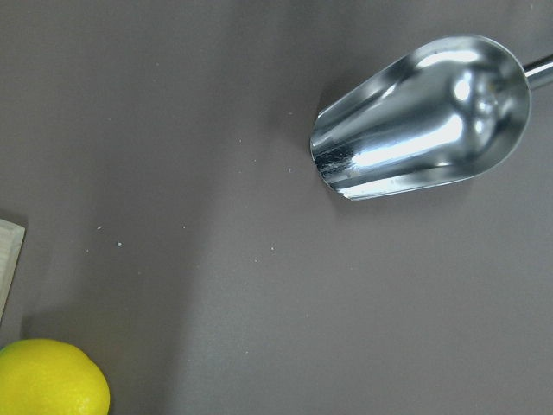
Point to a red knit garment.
There isn't a red knit garment in this view.

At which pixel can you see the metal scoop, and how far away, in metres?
(423,117), 0.282 metres

